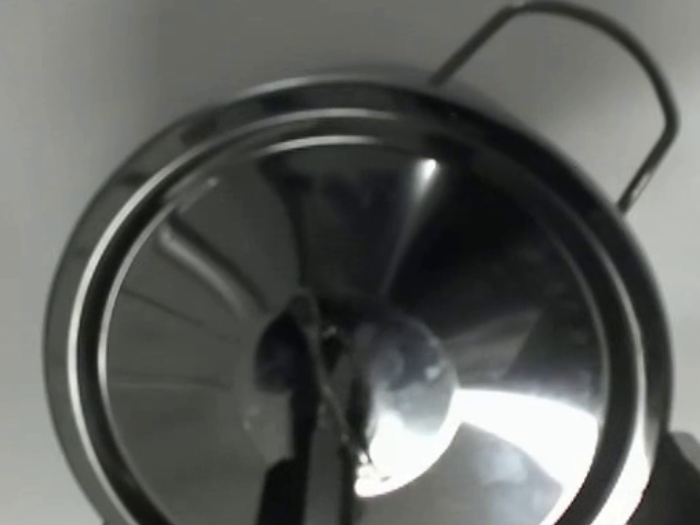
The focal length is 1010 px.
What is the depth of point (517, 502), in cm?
16.1
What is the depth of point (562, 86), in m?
0.206
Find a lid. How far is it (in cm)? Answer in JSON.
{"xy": [341, 196], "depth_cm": 14.6}
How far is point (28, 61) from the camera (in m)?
0.215
